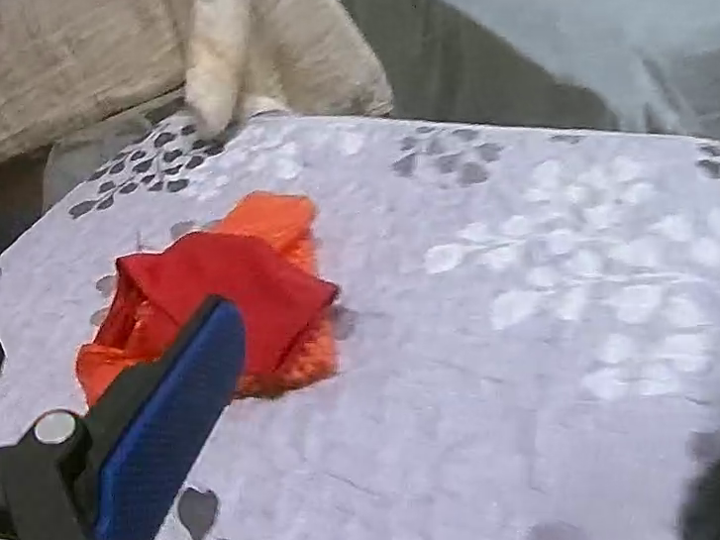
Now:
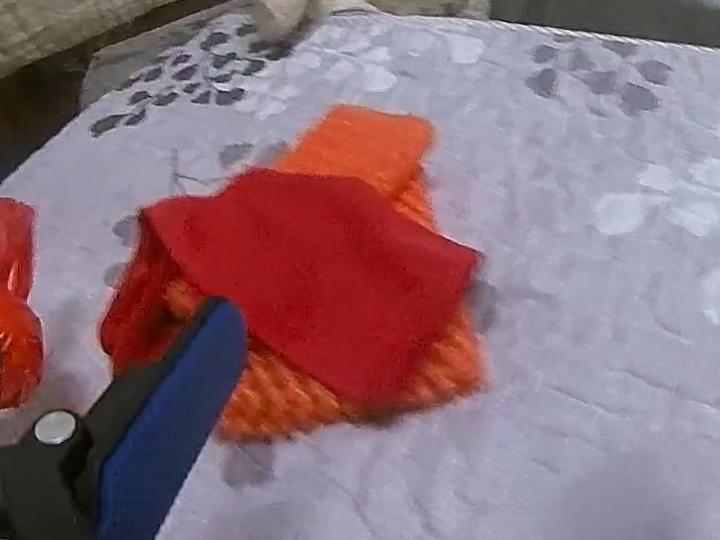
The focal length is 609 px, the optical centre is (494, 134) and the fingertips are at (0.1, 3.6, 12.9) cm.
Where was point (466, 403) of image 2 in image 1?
[327, 382]
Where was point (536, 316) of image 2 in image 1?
[378, 328]
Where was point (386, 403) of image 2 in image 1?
[274, 382]
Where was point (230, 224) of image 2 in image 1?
[177, 269]
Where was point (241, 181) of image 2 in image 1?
[183, 240]
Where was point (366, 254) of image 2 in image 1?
[262, 286]
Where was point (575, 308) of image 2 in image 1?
[404, 321]
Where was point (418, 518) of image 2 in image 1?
[295, 453]
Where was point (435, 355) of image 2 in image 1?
[304, 350]
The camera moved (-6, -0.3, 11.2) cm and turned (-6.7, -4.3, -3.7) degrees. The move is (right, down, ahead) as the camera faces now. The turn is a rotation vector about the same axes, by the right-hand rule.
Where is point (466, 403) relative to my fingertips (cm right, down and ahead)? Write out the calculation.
In image 1: (327, 382)
Lens distortion: too large to triangulate
Depth ≈ 19.2 cm
Right of the camera ≈ -0.9 cm
Down from the camera ≈ 9.1 cm
Offset = (right, down, depth) - fingertips = (-0.9, 9.1, 19.2) - (0.1, 3.6, 12.9) = (-1.0, 5.5, 6.3) cm
Between the fingers? no
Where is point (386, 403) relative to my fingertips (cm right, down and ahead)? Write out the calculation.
In image 1: (274, 382)
Lens distortion: too large to triangulate
Depth ≈ 18.6 cm
Right of the camera ≈ -3.6 cm
Down from the camera ≈ 9.0 cm
Offset = (right, down, depth) - fingertips = (-3.6, 9.0, 18.6) - (0.1, 3.6, 12.9) = (-3.7, 5.4, 5.7) cm
Between the fingers? no
